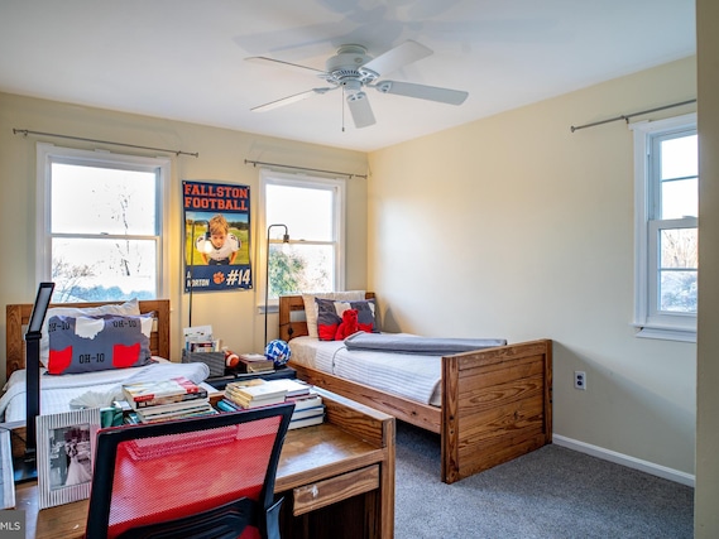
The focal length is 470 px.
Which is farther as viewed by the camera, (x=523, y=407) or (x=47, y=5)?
(x=523, y=407)

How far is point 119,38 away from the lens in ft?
8.12

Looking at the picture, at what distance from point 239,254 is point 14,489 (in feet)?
10.4

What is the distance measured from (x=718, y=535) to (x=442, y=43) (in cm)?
241

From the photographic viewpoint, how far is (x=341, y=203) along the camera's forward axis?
4.95m

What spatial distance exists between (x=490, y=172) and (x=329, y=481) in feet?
10.2

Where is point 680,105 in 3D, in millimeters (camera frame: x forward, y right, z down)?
(2847, 1878, -963)

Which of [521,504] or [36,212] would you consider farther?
[36,212]

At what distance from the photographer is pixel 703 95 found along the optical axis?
4.42ft

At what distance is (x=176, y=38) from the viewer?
2485 millimetres

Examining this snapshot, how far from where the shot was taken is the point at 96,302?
3.58 meters

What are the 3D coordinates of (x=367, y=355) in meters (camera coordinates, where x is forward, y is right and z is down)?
(3.64, 0.06, 0.66)

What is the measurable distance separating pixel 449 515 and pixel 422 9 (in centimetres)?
252

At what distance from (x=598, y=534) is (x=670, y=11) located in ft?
8.26

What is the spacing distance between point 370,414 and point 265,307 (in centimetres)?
288

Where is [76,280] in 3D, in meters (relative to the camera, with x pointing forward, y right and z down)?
(3.57, -2.18, 0.09)

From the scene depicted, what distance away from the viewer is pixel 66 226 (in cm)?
353

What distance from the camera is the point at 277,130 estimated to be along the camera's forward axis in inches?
169

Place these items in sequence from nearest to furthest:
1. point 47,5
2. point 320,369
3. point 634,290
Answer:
1. point 47,5
2. point 634,290
3. point 320,369

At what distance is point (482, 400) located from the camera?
9.80ft

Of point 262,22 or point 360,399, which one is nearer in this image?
point 262,22

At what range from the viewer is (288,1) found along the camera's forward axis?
218 centimetres

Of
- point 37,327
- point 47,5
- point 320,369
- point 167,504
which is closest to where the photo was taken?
point 167,504
